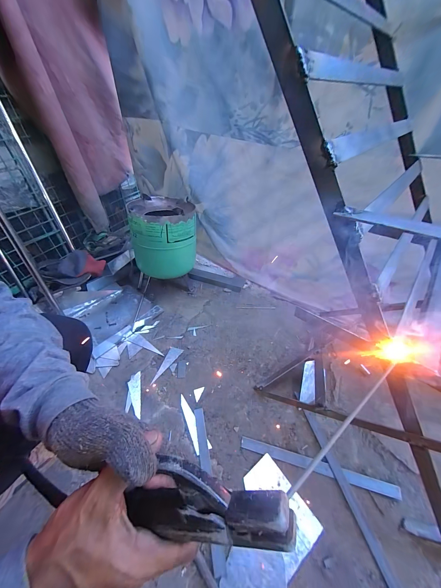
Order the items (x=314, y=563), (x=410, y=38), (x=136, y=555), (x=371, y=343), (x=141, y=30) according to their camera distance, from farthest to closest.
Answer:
(x=141, y=30) > (x=410, y=38) > (x=314, y=563) > (x=371, y=343) > (x=136, y=555)

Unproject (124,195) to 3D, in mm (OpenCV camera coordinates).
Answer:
(-556, -572, 1257)

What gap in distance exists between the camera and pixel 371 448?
54.7cm

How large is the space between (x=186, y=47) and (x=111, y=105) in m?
0.432

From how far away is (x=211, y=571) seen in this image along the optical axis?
0.395m

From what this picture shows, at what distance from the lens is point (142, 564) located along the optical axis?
0.527 feet

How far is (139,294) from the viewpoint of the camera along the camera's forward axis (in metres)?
0.952

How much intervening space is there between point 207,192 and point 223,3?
539mm

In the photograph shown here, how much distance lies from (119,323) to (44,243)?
0.523 metres

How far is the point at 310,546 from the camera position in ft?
1.362

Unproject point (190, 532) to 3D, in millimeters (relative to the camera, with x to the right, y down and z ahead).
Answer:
(-23, 181, 164)

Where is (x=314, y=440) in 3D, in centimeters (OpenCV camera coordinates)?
(23.9, 37.2, 55.0)

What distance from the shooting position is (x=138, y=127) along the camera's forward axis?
915mm

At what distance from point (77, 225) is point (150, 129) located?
1.815 ft

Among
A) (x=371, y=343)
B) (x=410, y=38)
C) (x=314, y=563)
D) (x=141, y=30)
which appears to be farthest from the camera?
(x=141, y=30)

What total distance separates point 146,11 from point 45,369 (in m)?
1.132

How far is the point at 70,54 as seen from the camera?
2.552ft

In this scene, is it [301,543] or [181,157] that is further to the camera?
[181,157]

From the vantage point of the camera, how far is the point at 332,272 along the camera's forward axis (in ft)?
2.849

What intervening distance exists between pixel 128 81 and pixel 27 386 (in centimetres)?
113.7

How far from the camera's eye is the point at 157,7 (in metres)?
0.694

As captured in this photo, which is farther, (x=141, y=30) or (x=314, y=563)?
(x=141, y=30)

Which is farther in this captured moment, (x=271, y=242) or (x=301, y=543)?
(x=271, y=242)
